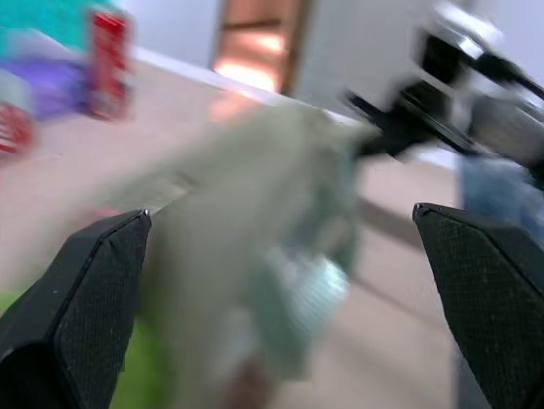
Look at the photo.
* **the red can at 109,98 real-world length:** 139 millimetres
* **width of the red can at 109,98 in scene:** 46 millimetres
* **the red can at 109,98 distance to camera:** 514 millimetres
